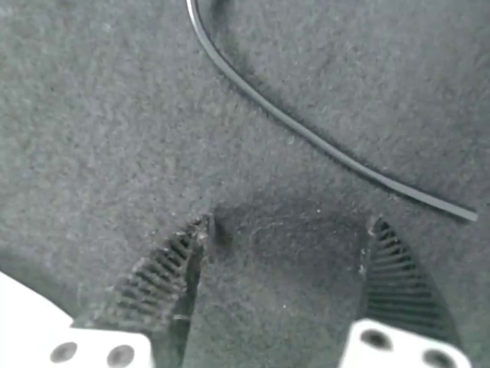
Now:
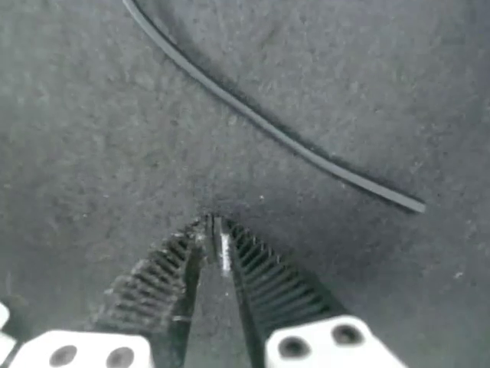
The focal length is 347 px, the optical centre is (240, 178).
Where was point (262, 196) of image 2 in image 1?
[318, 209]
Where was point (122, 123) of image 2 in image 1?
[192, 146]
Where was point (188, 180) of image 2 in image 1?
[250, 195]
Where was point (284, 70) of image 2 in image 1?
[338, 94]
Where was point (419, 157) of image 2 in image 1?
[467, 169]
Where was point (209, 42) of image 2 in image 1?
[270, 73]
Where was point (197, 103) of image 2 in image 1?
[259, 126]
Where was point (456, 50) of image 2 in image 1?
out of view
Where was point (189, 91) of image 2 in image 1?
[252, 116]
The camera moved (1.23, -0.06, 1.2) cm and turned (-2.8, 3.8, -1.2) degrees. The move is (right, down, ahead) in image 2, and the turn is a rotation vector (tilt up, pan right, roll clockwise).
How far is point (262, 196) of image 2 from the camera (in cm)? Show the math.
Same point in image 1: (318, 209)
Lens distortion: small
With the camera's turn undone = (318, 209) rotated by (2.8, -3.8, 1.2) degrees = (293, 193)
Shift in x = 293 − 262 = 31 px
Pixels from centre = 293 − 240 = 53 px
Depth = (focal length × move right − pixels from centre × move ahead) ÷ shift = (347 × 1.23 − 53 × 1.2) ÷ 31 = (426.81 − 63.6) ÷ 31 = 363.21 ÷ 31 = 11.7 cm
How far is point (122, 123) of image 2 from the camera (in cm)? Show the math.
Same point in image 1: (192, 146)
Lens distortion: small
With the camera's turn undone = (192, 146) rotated by (2.8, -3.8, 1.2) degrees = (169, 127)
Shift in x = 169 − 122 = 47 px
Pixels from centre = 169 − 240 = -71 px
Depth = (focal length × move right − pixels from centre × move ahead) ÷ shift = (347 × 1.23 − (-71) × 1.2) ÷ 47 = (426.81 − (-85.2)) ÷ 47 = 512.01 ÷ 47 = 10.9 cm
